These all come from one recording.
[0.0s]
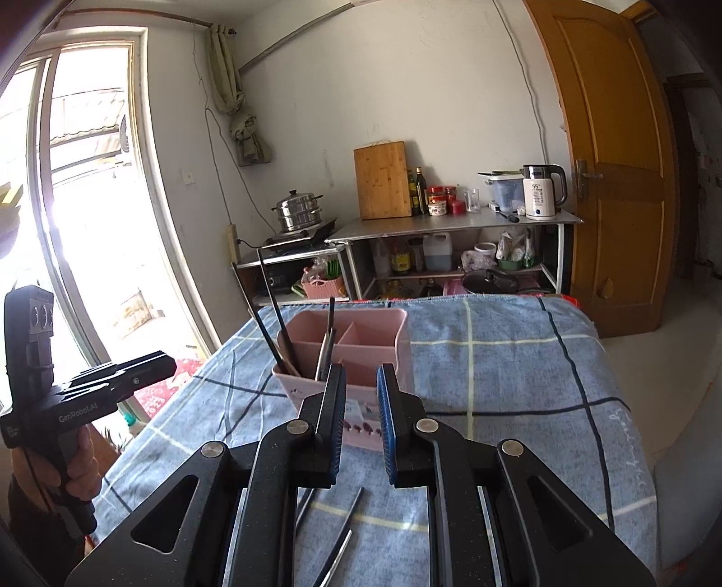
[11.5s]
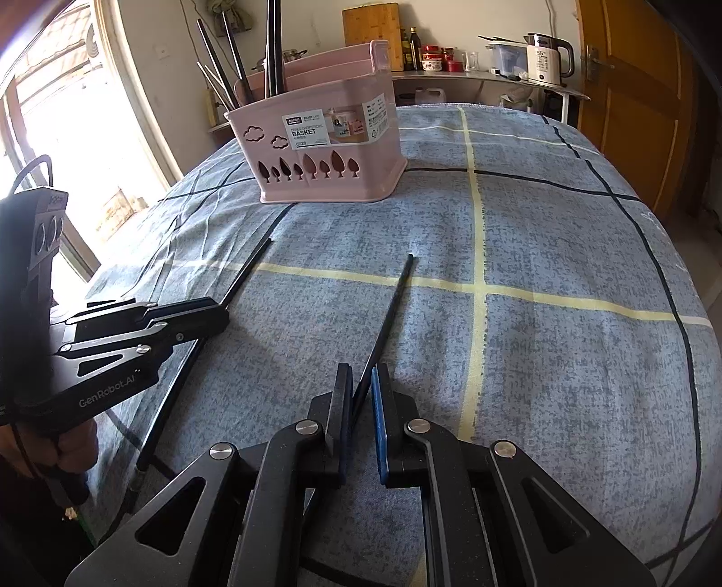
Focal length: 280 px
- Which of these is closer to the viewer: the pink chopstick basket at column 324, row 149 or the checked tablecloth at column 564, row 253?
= checked tablecloth
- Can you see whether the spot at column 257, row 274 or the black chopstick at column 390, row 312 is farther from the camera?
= spot at column 257, row 274
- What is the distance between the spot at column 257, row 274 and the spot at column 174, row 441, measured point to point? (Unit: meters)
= 0.13
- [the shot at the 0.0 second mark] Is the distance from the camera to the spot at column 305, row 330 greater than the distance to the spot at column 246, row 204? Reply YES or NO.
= NO
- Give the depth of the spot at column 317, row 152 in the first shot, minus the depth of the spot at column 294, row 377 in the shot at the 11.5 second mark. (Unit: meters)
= 1.41
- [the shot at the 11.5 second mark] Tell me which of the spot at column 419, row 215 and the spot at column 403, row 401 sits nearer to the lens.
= spot at column 403, row 401
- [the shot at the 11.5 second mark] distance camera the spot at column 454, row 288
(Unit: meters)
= 0.15
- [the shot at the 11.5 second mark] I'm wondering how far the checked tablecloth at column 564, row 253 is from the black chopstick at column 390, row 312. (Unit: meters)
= 0.13
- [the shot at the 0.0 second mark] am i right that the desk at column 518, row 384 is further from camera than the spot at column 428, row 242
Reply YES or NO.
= NO
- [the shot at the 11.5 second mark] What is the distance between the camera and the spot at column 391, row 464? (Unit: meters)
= 0.07
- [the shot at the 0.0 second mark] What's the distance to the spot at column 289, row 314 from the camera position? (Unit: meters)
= 0.68
